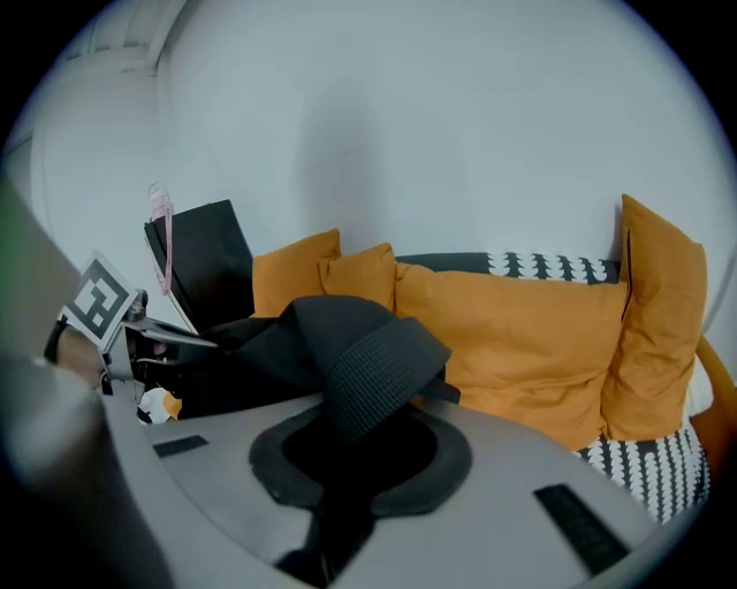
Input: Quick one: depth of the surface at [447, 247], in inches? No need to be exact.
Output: 15 in.
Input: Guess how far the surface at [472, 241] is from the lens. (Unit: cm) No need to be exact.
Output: 36 cm.
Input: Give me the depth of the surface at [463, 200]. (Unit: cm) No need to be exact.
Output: 32 cm.
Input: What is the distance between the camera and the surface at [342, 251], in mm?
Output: 525 mm.
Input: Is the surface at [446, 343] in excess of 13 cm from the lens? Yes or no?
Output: Yes.
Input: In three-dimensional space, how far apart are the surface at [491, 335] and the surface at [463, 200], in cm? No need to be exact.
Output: 28 cm.
